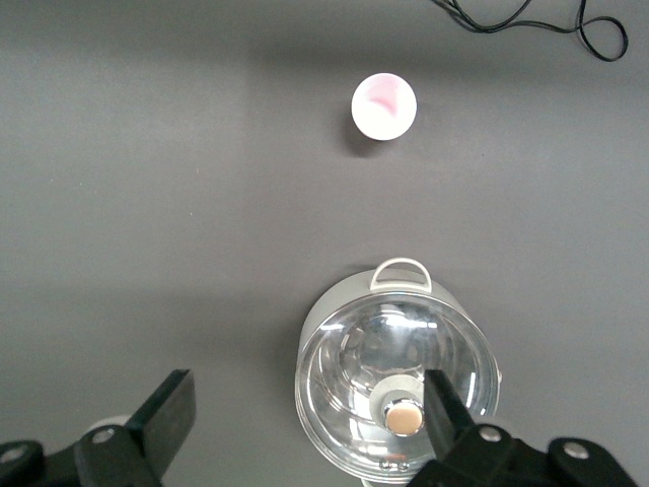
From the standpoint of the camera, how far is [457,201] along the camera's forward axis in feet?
1.836

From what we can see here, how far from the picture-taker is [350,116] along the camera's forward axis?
54.6cm

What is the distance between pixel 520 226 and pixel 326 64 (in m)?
0.359

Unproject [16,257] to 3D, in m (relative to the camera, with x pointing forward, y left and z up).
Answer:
(0.575, 0.460, -0.018)

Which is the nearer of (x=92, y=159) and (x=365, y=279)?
(x=365, y=279)

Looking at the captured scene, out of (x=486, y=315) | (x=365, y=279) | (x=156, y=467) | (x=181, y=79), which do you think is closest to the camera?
(x=156, y=467)

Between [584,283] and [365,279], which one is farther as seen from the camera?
[584,283]

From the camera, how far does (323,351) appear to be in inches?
20.75

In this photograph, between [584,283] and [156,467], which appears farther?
[584,283]

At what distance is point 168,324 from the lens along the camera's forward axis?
1.928 ft

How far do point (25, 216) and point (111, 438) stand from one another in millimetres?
605

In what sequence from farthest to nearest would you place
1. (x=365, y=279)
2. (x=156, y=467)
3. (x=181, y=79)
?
(x=181, y=79), (x=365, y=279), (x=156, y=467)

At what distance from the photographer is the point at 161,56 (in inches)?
21.10

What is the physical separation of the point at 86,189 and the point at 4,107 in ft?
0.511

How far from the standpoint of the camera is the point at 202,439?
0.614m

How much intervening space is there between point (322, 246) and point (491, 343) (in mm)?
293

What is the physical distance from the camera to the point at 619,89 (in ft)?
1.763

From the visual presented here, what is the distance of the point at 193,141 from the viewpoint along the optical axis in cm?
55.1

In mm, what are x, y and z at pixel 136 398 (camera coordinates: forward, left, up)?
(604, 297, -238)

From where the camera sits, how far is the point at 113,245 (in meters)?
0.572

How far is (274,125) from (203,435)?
48.7 cm

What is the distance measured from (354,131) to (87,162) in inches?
15.06

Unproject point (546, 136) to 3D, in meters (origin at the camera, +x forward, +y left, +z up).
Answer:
(0.547, -0.307, 0.153)
